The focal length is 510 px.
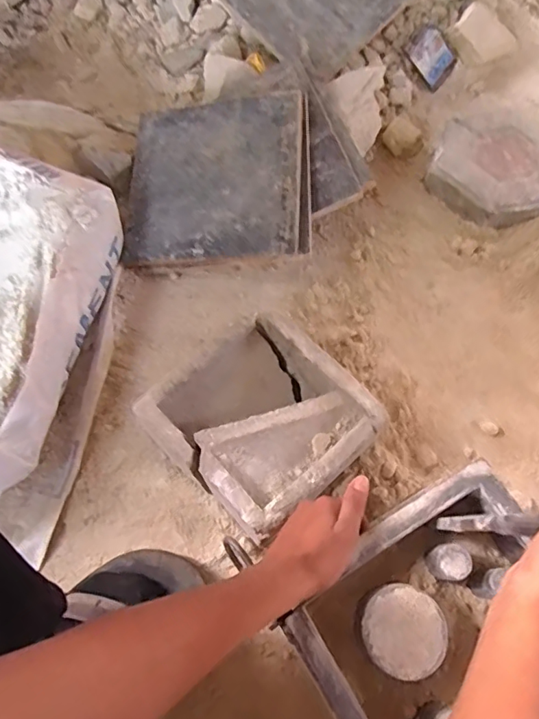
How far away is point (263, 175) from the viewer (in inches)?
27.40

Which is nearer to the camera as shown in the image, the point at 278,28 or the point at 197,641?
the point at 197,641

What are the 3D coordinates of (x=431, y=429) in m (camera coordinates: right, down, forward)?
(0.205, 0.089, 0.649)

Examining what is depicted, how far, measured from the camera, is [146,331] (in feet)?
2.374

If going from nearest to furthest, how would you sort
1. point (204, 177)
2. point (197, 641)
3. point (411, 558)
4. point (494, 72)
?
1. point (197, 641)
2. point (411, 558)
3. point (204, 177)
4. point (494, 72)

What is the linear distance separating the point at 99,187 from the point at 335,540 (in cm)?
52.6

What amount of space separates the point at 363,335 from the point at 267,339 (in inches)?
5.91

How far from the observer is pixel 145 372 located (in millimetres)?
690

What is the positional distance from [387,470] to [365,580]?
13.7 centimetres

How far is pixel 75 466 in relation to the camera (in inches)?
24.80

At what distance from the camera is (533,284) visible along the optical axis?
71.9 cm

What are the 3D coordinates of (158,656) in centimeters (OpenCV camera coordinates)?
(-6.7, 17.8, 30.7)

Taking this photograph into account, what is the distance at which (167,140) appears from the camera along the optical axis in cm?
73.2

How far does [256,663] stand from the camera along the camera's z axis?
0.546 meters

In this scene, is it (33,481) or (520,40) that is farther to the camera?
(520,40)

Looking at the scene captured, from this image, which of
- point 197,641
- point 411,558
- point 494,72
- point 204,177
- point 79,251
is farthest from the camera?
point 494,72

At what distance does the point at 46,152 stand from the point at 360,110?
1.641ft

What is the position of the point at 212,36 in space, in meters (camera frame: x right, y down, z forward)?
(-0.097, -0.550, 0.873)

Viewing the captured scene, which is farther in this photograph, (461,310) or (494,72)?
(494,72)

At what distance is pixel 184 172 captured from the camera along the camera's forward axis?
28.58 inches

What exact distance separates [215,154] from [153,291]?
0.213m

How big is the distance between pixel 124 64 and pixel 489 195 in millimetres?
645

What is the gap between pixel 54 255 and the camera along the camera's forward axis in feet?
2.043
